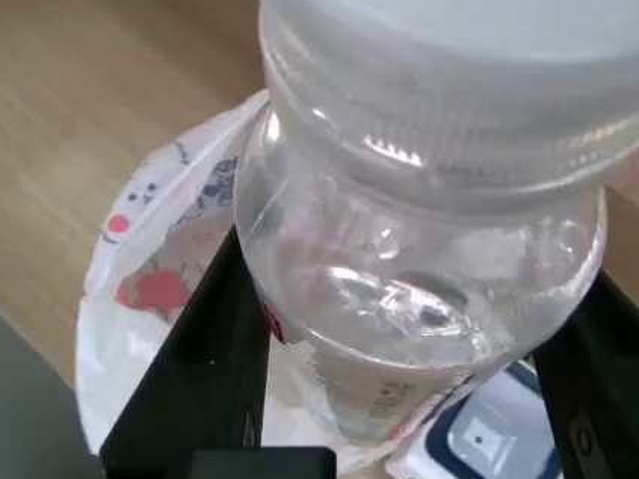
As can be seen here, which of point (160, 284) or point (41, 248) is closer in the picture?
point (160, 284)

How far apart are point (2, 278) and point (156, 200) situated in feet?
0.645

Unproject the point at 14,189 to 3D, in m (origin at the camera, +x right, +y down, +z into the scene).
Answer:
(-0.262, -0.043, 0.437)

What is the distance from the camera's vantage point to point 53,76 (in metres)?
0.496

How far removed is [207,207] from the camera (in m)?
0.315

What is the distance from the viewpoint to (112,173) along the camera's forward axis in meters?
0.453

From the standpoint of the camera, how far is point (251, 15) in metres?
0.563

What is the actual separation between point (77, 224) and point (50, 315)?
80 millimetres

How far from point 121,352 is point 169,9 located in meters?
0.432

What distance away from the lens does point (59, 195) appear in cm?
43.9

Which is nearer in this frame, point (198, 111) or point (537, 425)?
point (537, 425)

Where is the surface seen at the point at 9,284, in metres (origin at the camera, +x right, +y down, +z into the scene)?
(-0.243, 0.036, 0.400)

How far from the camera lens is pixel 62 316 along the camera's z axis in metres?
0.392

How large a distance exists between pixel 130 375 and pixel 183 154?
0.130m

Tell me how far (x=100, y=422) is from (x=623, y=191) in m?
0.495

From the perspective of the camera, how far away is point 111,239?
0.289 m

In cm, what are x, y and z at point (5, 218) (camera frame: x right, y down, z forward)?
(-26.2, -1.8, 42.5)

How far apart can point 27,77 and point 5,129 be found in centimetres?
6.4

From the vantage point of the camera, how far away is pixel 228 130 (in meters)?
0.308

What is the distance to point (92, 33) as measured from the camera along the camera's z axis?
52.6 cm
